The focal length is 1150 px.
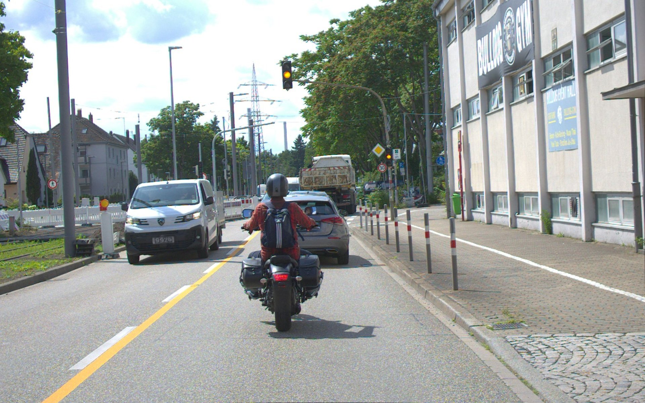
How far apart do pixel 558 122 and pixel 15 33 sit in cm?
3180

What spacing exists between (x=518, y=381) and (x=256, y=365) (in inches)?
89.4

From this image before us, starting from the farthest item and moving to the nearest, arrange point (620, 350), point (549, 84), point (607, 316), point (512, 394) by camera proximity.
point (549, 84) > point (607, 316) > point (620, 350) > point (512, 394)

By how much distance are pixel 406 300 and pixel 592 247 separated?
7.92 m

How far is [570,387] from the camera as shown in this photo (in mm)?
8413

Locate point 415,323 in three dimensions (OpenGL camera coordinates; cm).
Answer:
(105, -138, -1266)

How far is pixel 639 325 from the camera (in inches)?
436

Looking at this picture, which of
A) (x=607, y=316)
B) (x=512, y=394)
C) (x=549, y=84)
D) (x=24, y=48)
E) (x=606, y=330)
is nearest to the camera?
(x=512, y=394)

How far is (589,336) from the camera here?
10.5 meters

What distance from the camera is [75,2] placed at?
97.7 feet

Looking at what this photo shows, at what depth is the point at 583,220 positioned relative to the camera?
25388mm

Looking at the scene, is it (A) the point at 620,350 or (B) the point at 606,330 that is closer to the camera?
(A) the point at 620,350

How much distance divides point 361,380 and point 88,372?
2.28 m

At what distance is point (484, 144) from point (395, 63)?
40868mm

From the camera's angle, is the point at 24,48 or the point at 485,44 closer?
the point at 485,44

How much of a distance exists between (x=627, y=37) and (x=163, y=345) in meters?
13.1

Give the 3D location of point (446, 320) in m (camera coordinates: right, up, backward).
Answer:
(1.43, -1.39, -13.05)

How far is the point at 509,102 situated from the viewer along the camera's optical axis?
3436 centimetres

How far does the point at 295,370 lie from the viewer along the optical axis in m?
9.51

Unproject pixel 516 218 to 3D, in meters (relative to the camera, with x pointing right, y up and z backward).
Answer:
(5.75, -0.60, -33.65)

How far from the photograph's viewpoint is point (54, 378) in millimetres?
9323

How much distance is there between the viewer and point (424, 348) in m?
10.7

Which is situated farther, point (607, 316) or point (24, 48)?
point (24, 48)
